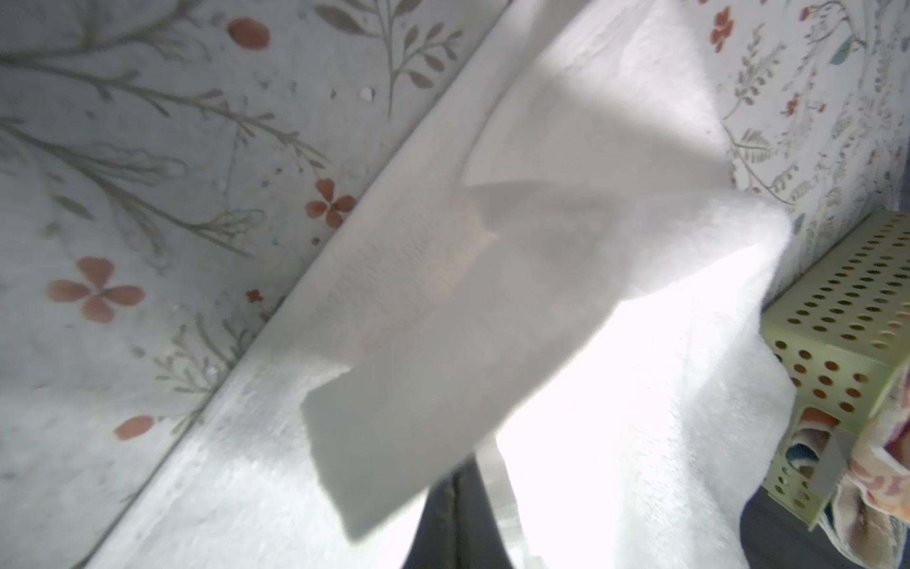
How distant is the green basket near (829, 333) from the gripper fingertips? Tell me briefly.
Approximately 13.4 inches.
